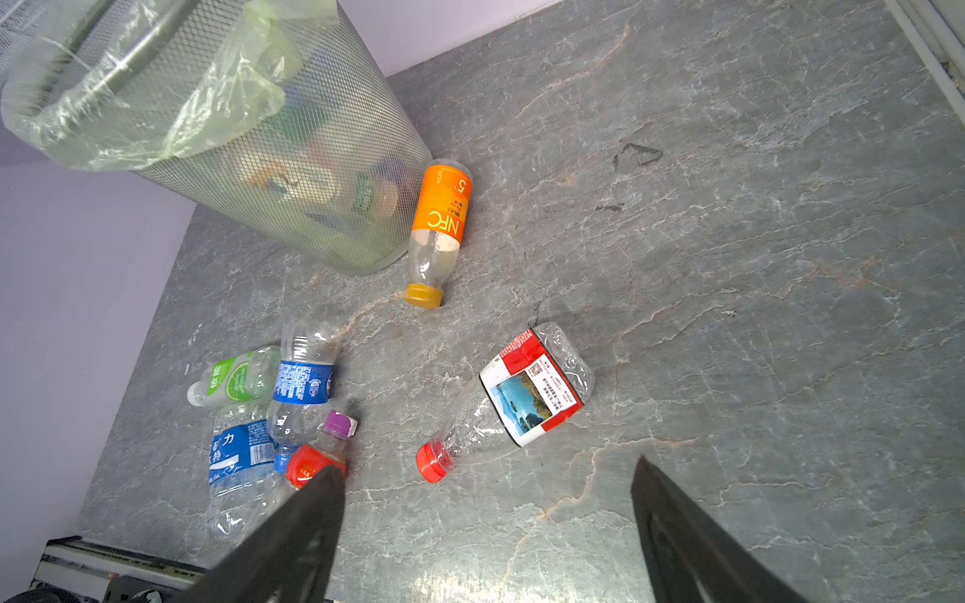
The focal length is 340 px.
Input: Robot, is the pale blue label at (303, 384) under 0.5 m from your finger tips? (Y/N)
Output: Y.
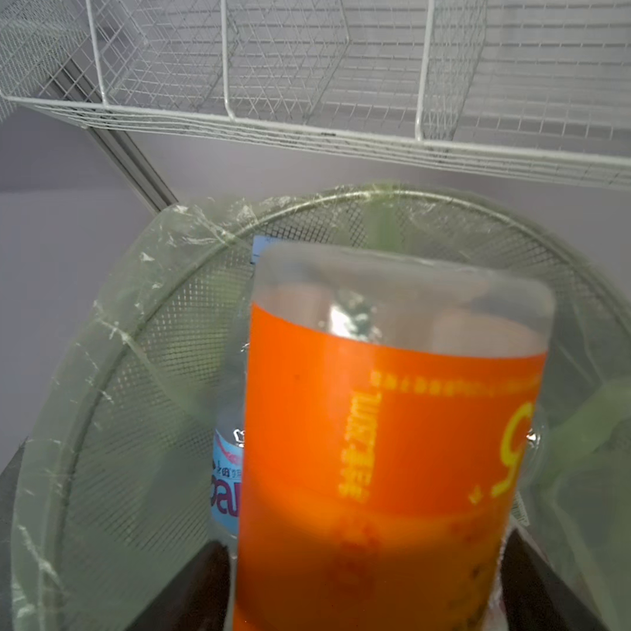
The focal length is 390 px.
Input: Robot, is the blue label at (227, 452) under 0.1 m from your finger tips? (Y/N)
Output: N.
